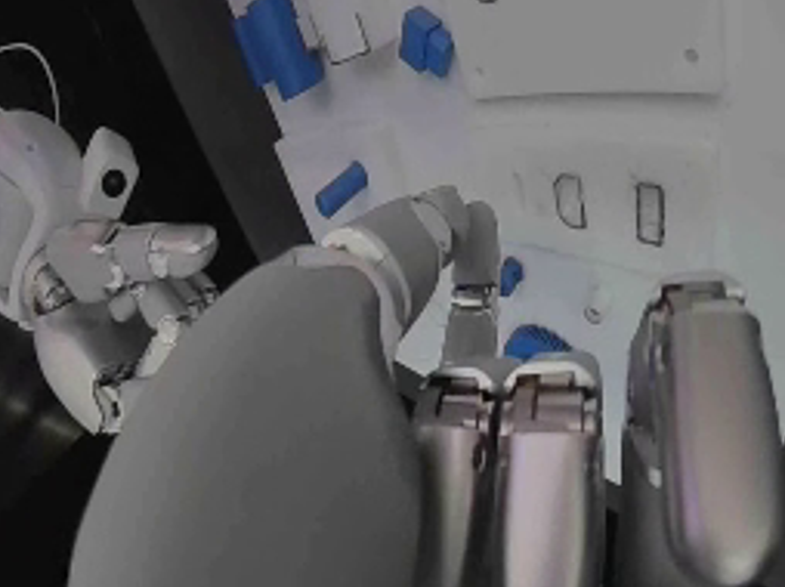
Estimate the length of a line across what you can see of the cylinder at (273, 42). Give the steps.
Physical span ≈ 5.8 cm
Endpoints: (253, 1), (300, 95)
Apparent span = √((300 - 253)² + (95 - 1)²) = 105 px
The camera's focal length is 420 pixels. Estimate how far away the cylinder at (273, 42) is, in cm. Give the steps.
Distance from the camera = focal length × physical span / apparent span = 420 × 5.8 / 105 = 23.2 cm
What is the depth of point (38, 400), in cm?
88.6
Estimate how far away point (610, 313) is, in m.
0.19
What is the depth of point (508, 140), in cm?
18.3
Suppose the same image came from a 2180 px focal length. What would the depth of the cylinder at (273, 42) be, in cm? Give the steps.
Distance from the camera = focal length × physical span / apparent span = 2180 × 5.8 / 105 = 120.4 cm
